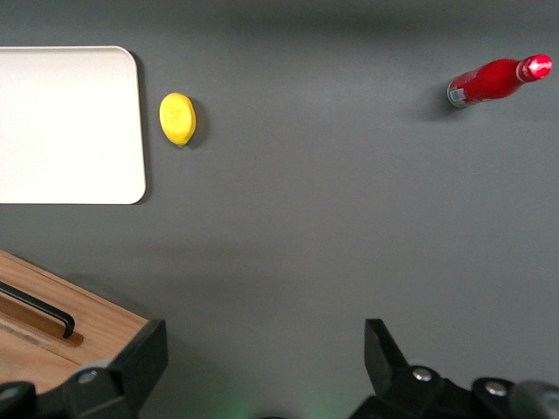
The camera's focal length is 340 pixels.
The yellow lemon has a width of 5.7 centimeters.
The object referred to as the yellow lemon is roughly 8.5 centimeters long.
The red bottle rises 18.0 centimeters from the table.
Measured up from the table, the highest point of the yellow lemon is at 4.0 centimeters.
